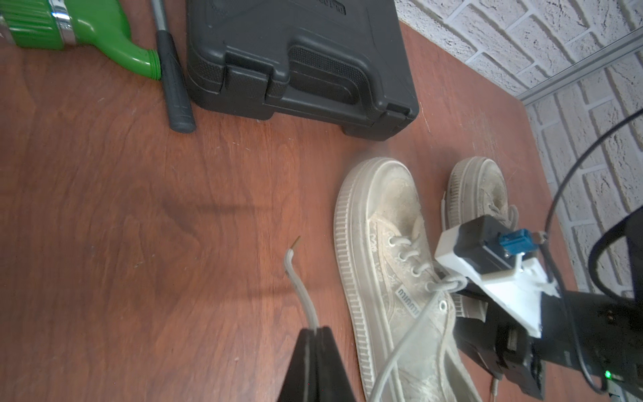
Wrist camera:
The hammer at pixel column 173, row 87 is how far from point column 377, row 238, in inches?
8.3 inches
need distance point column 176, row 356 to point column 146, row 213
I need it in inches.
3.9 inches
Please tell me the depth of point column 153, row 300 as seen from the camera. I need it in inches.
6.2 inches
Depth estimate for the hammer at pixel column 173, row 87, please. I need it in inches.
7.2 inches
